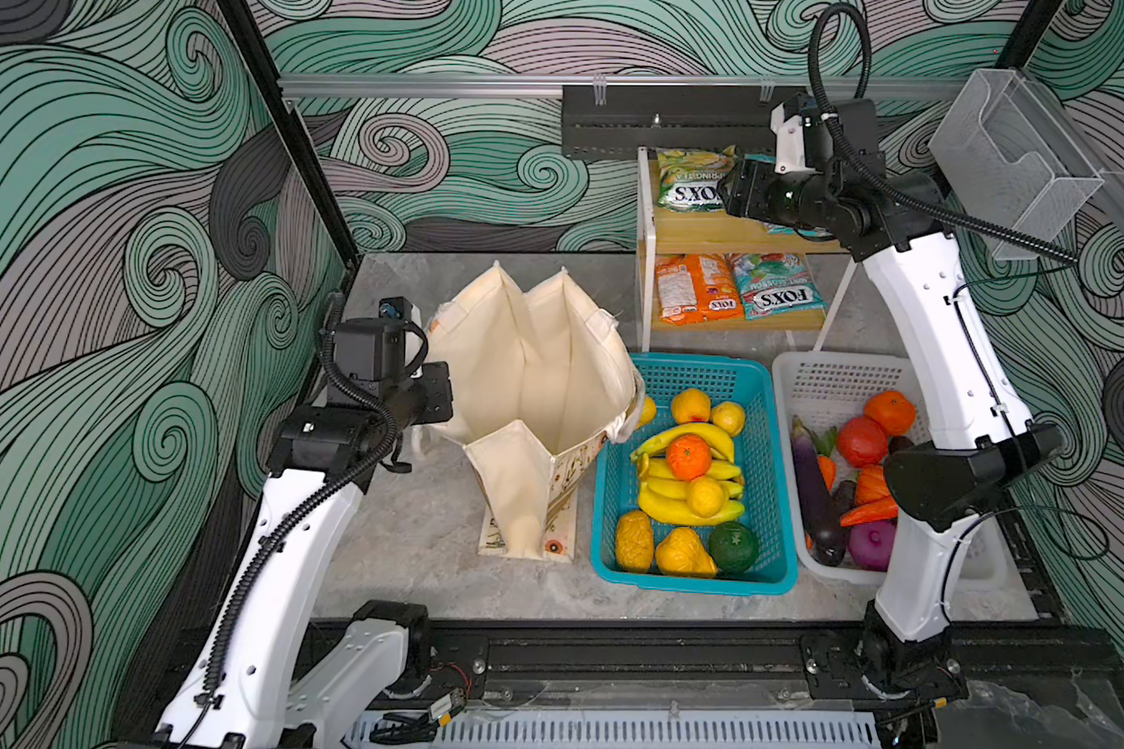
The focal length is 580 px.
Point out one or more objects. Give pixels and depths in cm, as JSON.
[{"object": "teal Fox's candy bag", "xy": [773, 285], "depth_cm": 92.8}]
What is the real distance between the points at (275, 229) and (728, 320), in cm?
78.7
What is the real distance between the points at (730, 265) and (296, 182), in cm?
80.1
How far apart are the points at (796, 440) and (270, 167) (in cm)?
97.7
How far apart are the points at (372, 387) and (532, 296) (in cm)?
30.4
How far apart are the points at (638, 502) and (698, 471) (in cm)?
9.9
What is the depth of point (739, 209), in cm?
68.7
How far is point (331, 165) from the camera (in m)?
1.107
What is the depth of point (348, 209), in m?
1.188
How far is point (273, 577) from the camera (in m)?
0.421
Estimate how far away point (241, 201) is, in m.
0.914
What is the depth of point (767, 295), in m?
0.925
